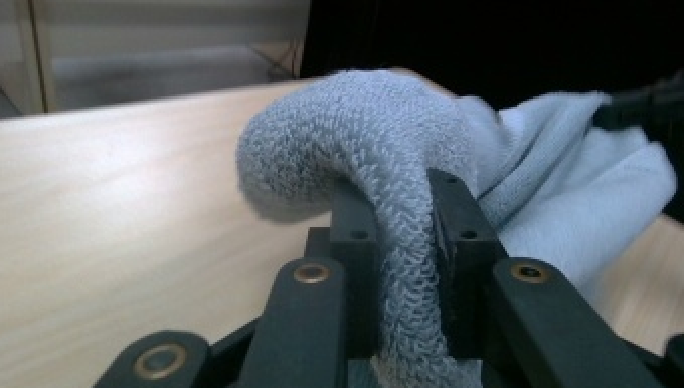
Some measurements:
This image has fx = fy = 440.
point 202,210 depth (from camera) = 35.0 cm
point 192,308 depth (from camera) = 27.7 cm
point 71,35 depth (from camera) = 127.1 cm
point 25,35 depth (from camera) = 118.0 cm
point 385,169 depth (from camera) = 9.4 cm
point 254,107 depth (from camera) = 50.8 cm
